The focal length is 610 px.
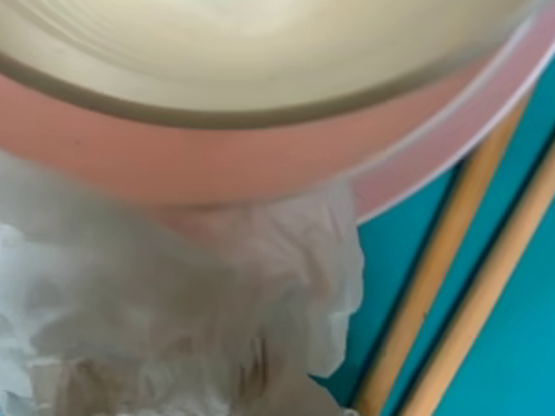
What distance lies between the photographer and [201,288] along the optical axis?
100 mm

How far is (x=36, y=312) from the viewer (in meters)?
0.100

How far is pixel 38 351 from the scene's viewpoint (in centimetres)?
10.3

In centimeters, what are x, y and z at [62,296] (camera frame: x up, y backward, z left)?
(-1.5, -9.8, 3.5)

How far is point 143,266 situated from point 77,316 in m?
0.014

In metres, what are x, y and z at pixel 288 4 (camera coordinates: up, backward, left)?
(0.043, -0.133, -0.002)

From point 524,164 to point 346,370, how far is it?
0.068m

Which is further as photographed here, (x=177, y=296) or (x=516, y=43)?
(x=516, y=43)

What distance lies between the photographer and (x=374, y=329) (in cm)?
15.5

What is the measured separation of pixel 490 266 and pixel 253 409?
7.9 cm

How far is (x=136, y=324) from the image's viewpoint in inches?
3.86

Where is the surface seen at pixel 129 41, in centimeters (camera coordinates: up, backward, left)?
(3.4, -12.8, 3.1)

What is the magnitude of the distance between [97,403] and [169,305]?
2.2 centimetres

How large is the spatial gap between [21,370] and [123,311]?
28mm

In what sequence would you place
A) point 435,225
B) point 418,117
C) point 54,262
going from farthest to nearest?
point 435,225 > point 418,117 > point 54,262

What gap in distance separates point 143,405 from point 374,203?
0.060 meters

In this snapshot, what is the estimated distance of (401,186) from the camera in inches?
4.90

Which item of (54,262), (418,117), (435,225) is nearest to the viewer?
(54,262)

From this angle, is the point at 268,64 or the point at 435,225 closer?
the point at 268,64

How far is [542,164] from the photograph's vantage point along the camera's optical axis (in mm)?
146

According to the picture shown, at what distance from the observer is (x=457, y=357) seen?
153mm

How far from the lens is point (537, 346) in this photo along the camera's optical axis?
6.27 inches

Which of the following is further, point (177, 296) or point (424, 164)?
point (424, 164)
